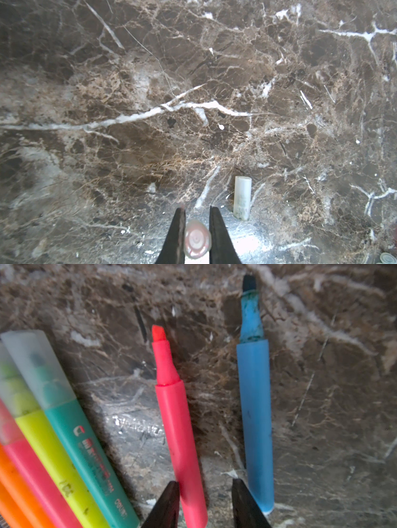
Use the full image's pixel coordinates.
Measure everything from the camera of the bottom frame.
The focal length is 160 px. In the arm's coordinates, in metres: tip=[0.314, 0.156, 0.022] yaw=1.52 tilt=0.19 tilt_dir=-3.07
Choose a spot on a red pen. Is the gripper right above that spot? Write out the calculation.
Red pen: pixel (180, 429)
Where the gripper would land: (206, 473)
Gap right in the picture: about -0.014 m
Gap up in the picture: about 0.038 m
Picture right, in the arm's axes = (cos(yaw), sin(yaw)) = (cos(1.52), sin(1.52)) = (0.051, 0.999)
Picture up, in the arm's axes = (-sin(yaw), cos(yaw)) = (-0.999, 0.051)
Move = gap right * picture right + gap up * picture up = -0.014 * (0.051, 0.999) + 0.038 * (-0.999, 0.051) = (-0.039, -0.012) m
New position = tip + move = (0.314, 0.156) + (-0.039, -0.012) = (0.275, 0.144) m
Length of the move = sqrt((-0.039)^2 + (-0.012)^2) = 0.041 m
Lined up (within 0.02 m)? 0.041 >= 0.02, so no
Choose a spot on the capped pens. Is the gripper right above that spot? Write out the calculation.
Capped pens: pixel (40, 438)
Where the gripper would land: (206, 473)
Gap right in the picture: about -0.091 m
Gap up in the picture: about 0.031 m
Picture right, in the arm's axes = (cos(yaw), sin(yaw)) = (cos(1.52), sin(1.52)) = (0.051, 0.999)
Picture up, in the arm's axes = (-sin(yaw), cos(yaw)) = (-0.999, 0.051)
Move = gap right * picture right + gap up * picture up = -0.091 * (0.051, 0.999) + 0.031 * (-0.999, 0.051) = (-0.036, -0.089) m
New position = tip + move = (0.314, 0.156) + (-0.036, -0.089) = (0.278, 0.067) m
Length of the move = sqrt((-0.036)^2 + (-0.089)^2) = 0.096 m
Lined up (within 0.02 m)? 0.096 >= 0.02, so no
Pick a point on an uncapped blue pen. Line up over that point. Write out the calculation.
Uncapped blue pen: pixel (255, 417)
Where the gripper would land: (206, 473)
Gap right in the picture: about 0.025 m
Gap up in the picture: about 0.044 m
Picture right, in the arm's axes = (cos(yaw), sin(yaw)) = (cos(1.52), sin(1.52)) = (0.051, 0.999)
Picture up, in the arm's axes = (-sin(yaw), cos(yaw)) = (-0.999, 0.051)
Move = gap right * picture right + gap up * picture up = 0.025 * (0.051, 0.999) + 0.044 * (-0.999, 0.051) = (-0.043, 0.027) m
New position = tip + move = (0.314, 0.156) + (-0.043, 0.027) = (0.271, 0.183) m
Length of the move = sqrt((-0.043)^2 + 0.027^2) = 0.051 m
Lined up to begin with (within 0.02 m)? 0.051 >= 0.02, so no
